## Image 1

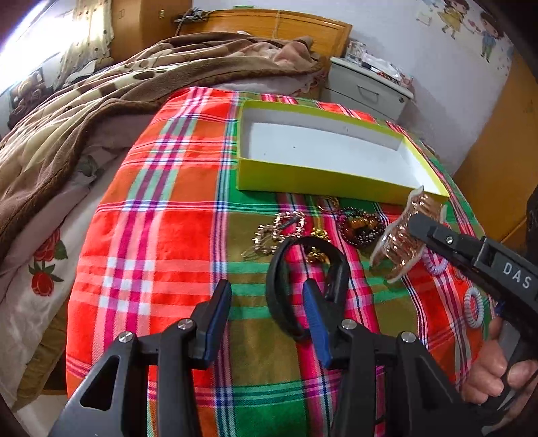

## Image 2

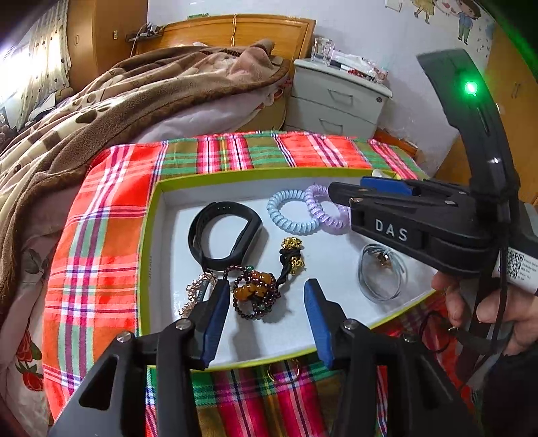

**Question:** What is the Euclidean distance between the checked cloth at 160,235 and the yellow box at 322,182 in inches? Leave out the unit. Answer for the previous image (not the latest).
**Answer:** 5.6

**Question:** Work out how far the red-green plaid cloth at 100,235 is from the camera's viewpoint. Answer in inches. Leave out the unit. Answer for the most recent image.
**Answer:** 5.9

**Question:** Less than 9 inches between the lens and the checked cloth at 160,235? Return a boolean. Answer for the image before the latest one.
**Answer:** true

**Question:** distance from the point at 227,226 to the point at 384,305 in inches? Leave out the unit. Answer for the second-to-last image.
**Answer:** 5.5

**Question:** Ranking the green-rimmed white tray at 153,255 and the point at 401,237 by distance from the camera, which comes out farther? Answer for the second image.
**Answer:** green-rimmed white tray at 153,255

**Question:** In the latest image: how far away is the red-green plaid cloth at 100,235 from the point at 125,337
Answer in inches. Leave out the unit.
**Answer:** 5.4

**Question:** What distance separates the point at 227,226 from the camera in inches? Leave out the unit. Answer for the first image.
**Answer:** 6.2

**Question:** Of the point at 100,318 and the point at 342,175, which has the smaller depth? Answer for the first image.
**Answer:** point at 100,318

